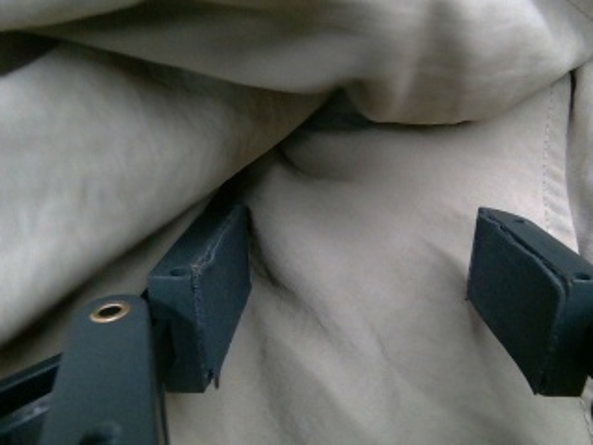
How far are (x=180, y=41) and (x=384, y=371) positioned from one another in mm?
86

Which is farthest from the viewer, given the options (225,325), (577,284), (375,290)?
(375,290)

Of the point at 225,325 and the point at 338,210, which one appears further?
the point at 338,210

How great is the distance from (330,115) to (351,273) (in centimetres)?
5.7

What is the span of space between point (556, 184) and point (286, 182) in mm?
91

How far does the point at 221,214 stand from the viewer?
0.313ft

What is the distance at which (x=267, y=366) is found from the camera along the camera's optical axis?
0.330 feet

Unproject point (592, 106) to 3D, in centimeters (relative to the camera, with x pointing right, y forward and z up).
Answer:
(10.6, 13.6, 4.2)

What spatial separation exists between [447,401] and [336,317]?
0.03m

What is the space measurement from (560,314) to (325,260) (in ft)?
0.21

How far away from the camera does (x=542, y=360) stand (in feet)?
0.23

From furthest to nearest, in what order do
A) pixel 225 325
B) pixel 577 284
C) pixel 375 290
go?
pixel 375 290, pixel 225 325, pixel 577 284

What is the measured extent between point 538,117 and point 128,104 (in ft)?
0.44

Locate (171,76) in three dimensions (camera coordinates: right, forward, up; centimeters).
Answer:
(-2.7, 8.8, 3.1)

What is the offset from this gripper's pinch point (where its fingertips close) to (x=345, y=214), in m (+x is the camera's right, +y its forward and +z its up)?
(-0.002, 0.017, 0.009)

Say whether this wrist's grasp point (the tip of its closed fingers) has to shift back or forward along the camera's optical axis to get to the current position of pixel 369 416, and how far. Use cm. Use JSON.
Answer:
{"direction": "back", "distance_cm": 2.0}

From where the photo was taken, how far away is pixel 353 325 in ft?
0.34

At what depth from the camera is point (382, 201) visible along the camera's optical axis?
0.13 meters

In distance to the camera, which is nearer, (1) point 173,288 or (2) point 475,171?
(1) point 173,288

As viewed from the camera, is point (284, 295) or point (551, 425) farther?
point (284, 295)

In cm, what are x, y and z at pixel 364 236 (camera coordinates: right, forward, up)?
(2.1, 12.3, -0.4)

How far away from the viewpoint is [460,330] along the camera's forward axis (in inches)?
4.00

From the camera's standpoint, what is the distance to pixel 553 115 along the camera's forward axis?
5.48 inches

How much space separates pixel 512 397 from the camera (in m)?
0.09

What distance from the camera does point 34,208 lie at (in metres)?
0.08

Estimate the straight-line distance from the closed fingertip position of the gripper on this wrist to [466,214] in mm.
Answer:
38

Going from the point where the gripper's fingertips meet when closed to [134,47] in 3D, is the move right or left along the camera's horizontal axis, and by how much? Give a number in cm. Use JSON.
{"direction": "left", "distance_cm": 4.8}
